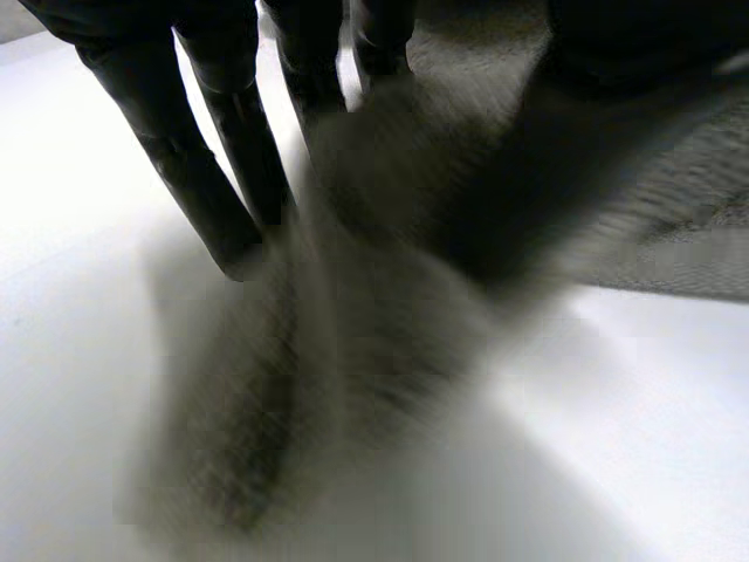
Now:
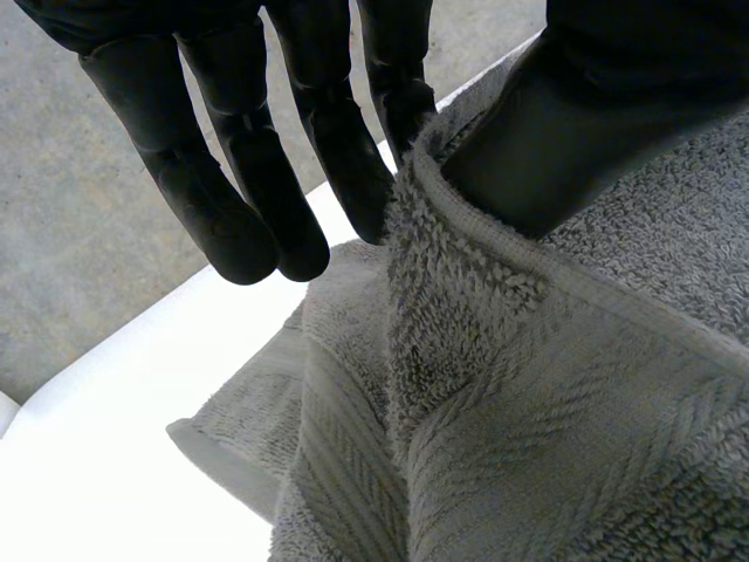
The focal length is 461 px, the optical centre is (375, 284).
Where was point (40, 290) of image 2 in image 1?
out of view
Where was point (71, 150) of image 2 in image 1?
out of view
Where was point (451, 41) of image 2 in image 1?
out of view
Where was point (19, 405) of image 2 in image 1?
out of view
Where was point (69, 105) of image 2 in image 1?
out of view
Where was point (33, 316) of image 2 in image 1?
out of view
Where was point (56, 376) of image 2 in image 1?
out of view
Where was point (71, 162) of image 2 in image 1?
out of view
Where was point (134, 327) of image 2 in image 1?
out of view
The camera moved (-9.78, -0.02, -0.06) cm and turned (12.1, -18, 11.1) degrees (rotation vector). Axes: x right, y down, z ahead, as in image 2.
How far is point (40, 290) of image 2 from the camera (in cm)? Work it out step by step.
In image 1: out of view, so can't triangulate
Estimated depth ≈ 58.2 cm
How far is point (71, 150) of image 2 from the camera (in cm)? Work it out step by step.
In image 1: out of view, so can't triangulate
Estimated depth ≈ 55.9 cm
